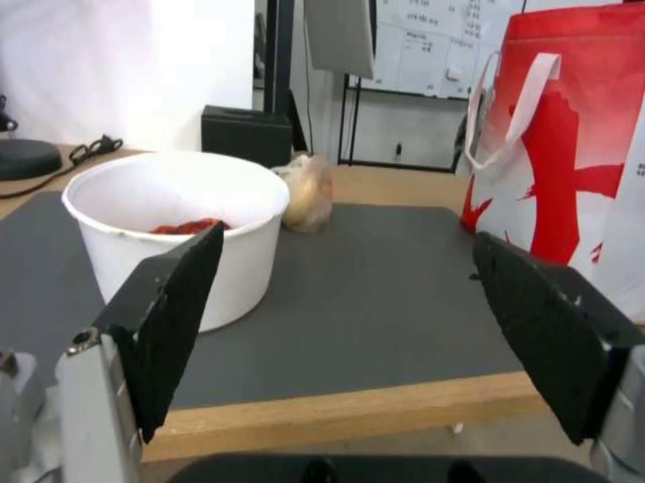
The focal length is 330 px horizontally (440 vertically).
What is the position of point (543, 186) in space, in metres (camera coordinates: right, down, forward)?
(0.298, -0.056, 0.437)

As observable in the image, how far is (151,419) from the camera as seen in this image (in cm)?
8.4

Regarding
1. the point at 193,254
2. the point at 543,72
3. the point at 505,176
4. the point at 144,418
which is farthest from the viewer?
the point at 505,176

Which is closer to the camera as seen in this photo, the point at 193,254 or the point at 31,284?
the point at 193,254

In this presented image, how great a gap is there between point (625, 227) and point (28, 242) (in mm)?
740

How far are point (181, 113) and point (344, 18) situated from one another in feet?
4.275

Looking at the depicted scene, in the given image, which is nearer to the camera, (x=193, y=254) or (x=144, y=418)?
(x=144, y=418)

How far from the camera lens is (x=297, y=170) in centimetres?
54.3

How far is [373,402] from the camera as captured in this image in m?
0.297

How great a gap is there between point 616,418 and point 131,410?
0.113 meters

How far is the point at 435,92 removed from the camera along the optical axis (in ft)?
10.194

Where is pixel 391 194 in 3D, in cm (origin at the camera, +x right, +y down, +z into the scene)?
(16.0, -8.3, 75.9)

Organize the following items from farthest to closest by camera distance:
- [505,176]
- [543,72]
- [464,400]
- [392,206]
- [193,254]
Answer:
[392,206] → [505,176] → [543,72] → [464,400] → [193,254]

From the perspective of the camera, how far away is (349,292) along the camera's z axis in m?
0.424

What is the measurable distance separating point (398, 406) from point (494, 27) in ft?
11.575

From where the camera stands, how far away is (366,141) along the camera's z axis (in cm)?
325.5

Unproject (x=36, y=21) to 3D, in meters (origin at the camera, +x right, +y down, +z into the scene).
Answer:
(-0.606, -0.351, 0.687)

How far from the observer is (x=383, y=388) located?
311 mm

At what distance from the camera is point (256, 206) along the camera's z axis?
1.457 ft

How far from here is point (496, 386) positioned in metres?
0.331

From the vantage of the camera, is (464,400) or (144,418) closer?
(144,418)

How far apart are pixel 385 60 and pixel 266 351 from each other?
2.953 metres

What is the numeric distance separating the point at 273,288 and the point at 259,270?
6.7cm
